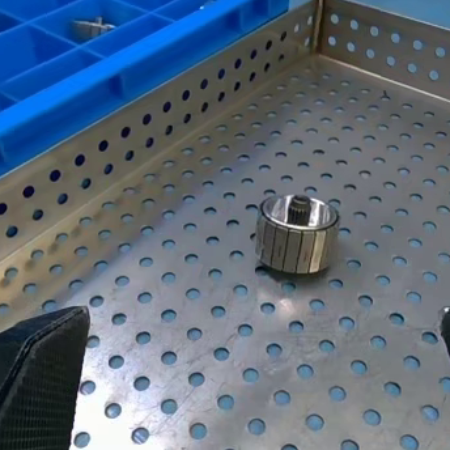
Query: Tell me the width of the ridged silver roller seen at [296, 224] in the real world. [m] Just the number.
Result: 0.035
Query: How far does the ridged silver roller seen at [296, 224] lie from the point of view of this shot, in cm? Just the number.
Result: 22.8
